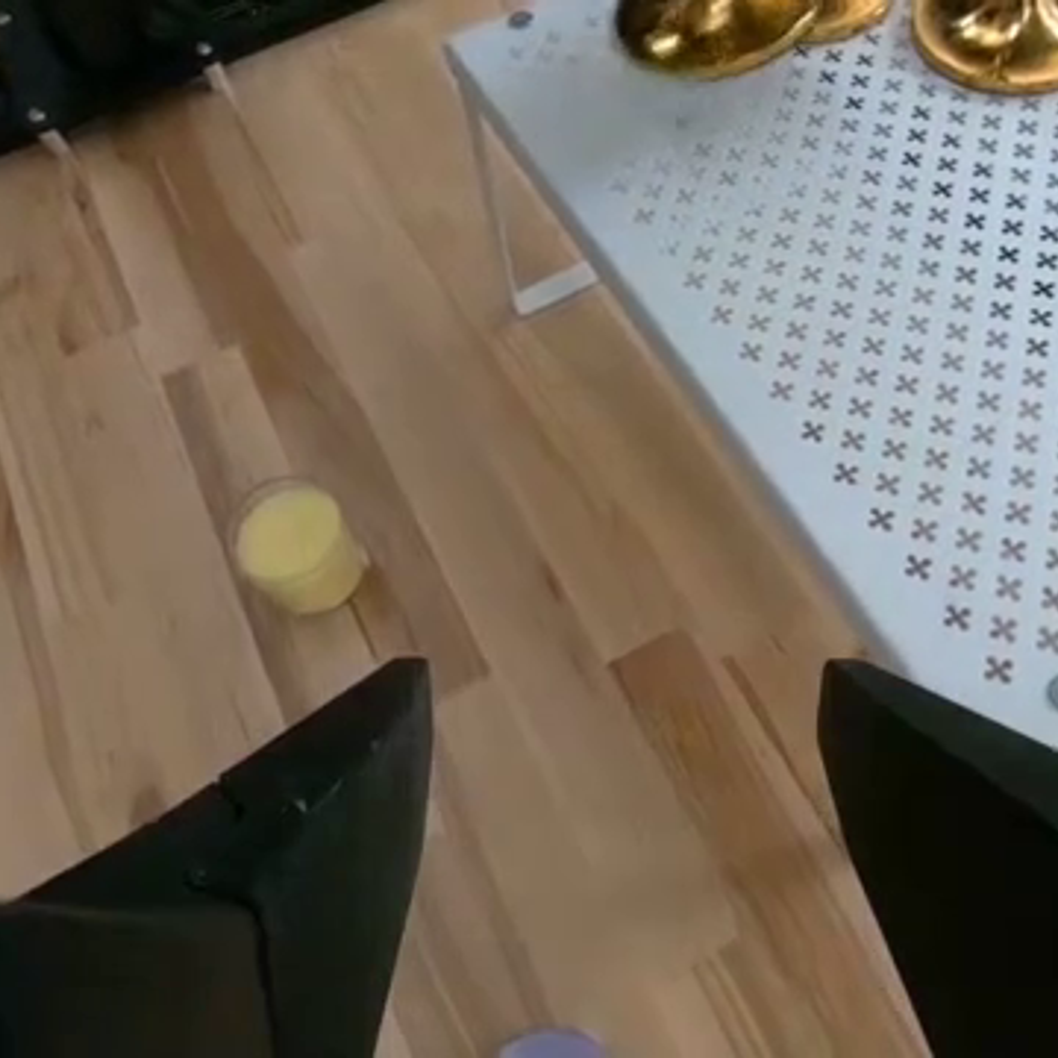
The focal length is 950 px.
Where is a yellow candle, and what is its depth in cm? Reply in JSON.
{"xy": [295, 548], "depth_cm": 39.8}
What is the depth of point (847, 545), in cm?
25.1
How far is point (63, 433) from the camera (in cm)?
48.6
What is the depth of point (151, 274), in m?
0.533
